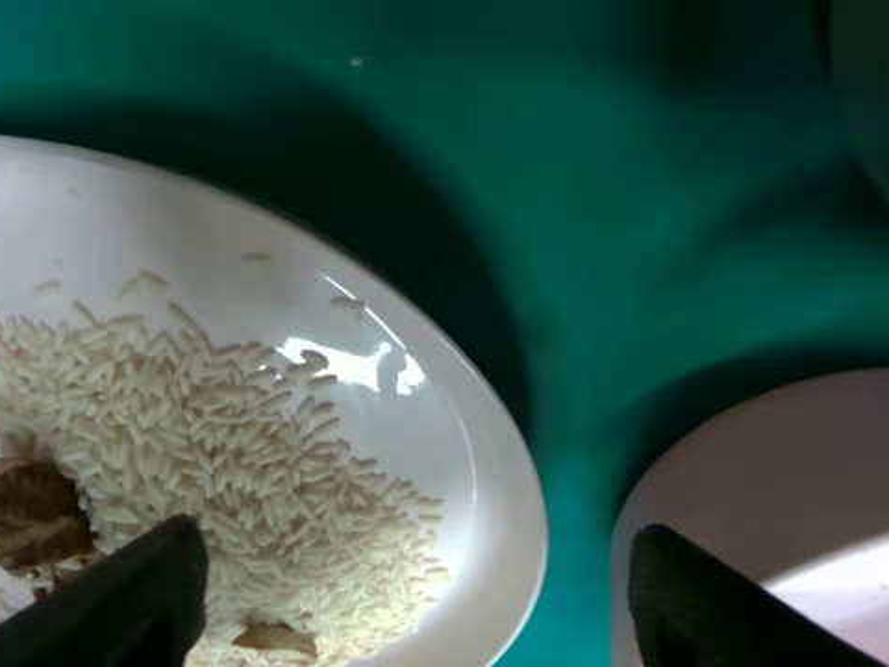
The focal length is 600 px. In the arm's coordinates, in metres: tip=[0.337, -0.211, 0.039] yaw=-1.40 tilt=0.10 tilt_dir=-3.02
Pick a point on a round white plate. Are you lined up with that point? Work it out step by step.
Round white plate: at (30, 212)
Going straight down, the gripper lands at: (417, 409)
Offset right in the picture ≈ -0.068 m
Offset up in the picture ≈ 0.041 m
Picture right, in the arm's axes = (cos(yaw), sin(yaw)) = (cos(-1.40), sin(-1.40)) = (0.170, -0.985)
Picture up, in the arm's axes = (-sin(yaw), cos(yaw)) = (0.985, 0.170)
Move = offset right × picture right + offset up × picture up = -0.068 × (0.170, -0.985) + 0.041 × (0.985, 0.170) = (0.029, 0.074) m
Target = tip + move = (0.337, -0.211) + (0.029, 0.074) = (0.366, -0.137) m
Distance to move = √(0.029² + 0.074²) = 0.079 m
Lined up (within 0.02 m)? 0.079 ≥ 0.02, so no
